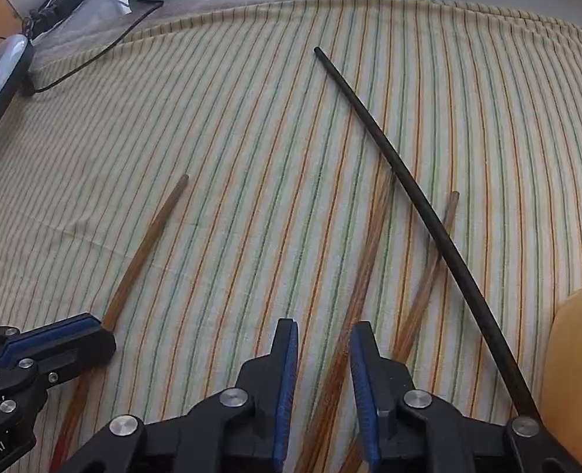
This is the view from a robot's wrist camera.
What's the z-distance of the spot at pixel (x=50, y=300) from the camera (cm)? Maybe 17.4 cm.
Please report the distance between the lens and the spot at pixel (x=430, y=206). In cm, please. Around 15.1 cm.
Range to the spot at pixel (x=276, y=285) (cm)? Depth: 15.7 cm.
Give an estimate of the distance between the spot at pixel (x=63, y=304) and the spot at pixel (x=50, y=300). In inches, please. Roughly 0.5 in in a straight line.
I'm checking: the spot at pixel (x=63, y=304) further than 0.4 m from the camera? Nope
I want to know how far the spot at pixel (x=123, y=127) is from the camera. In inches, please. Estimated at 8.6 in.
